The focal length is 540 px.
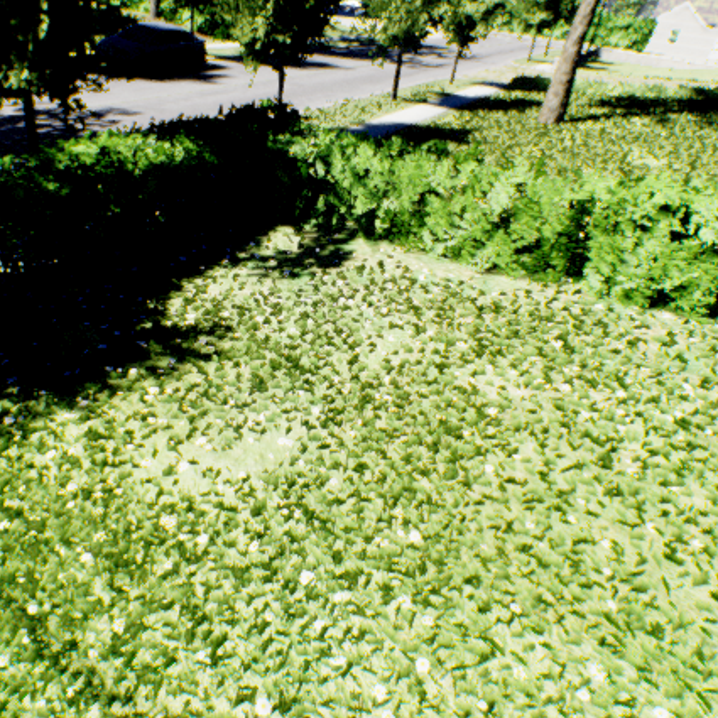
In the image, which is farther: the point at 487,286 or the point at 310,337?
the point at 487,286

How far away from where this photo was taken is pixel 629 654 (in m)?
3.53

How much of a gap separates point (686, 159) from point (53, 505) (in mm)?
16232

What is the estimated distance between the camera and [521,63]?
37.4m

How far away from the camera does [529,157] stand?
47.4ft

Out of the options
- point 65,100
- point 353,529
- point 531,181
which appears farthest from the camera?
point 65,100

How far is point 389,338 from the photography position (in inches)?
251

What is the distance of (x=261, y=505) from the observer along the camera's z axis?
168 inches

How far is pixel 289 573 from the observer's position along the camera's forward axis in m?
3.79

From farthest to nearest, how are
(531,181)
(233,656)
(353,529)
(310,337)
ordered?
(531,181), (310,337), (353,529), (233,656)

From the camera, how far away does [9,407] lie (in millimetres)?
4976

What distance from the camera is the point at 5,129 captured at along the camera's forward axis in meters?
12.2

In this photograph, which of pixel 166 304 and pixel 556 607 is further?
pixel 166 304

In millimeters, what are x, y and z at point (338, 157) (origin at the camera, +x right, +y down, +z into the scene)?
(-341, -3287, 8468)

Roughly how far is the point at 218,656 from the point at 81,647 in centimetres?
80

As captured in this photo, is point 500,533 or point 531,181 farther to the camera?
point 531,181

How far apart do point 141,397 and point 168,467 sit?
42.8 inches

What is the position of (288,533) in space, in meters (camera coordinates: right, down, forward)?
(-0.54, 1.24, 4.09)

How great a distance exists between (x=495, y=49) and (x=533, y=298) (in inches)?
1832

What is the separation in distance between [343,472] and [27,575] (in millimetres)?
2359

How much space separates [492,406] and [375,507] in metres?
1.77

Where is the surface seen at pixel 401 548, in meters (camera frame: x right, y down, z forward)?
(0.28, 1.32, 4.10)

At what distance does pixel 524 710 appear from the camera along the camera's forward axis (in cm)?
328
